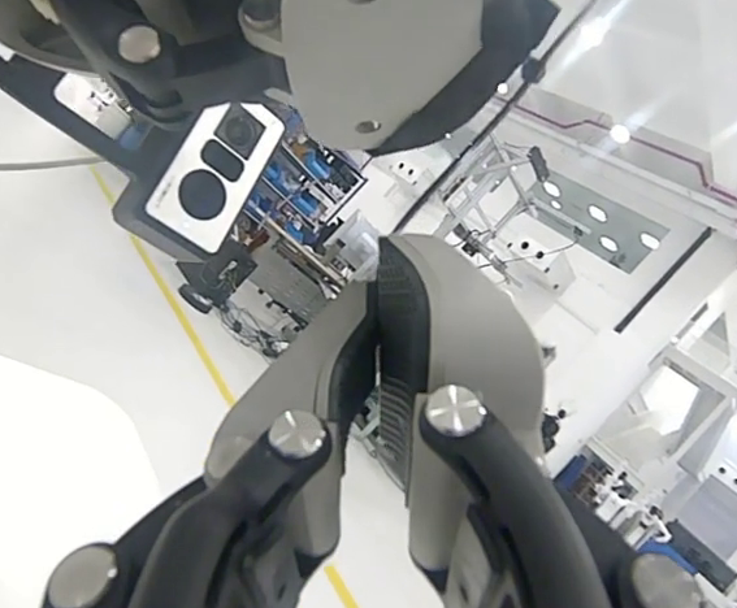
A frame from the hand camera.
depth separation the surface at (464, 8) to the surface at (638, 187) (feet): 20.9
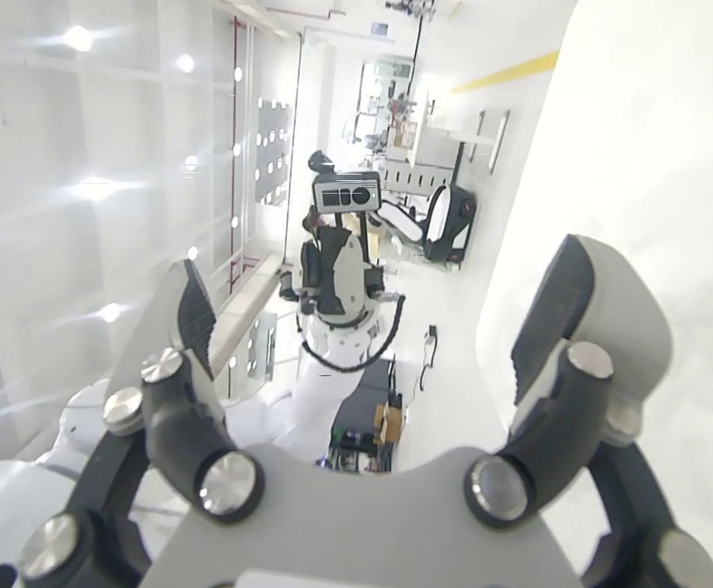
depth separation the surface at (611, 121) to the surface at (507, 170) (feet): 6.4
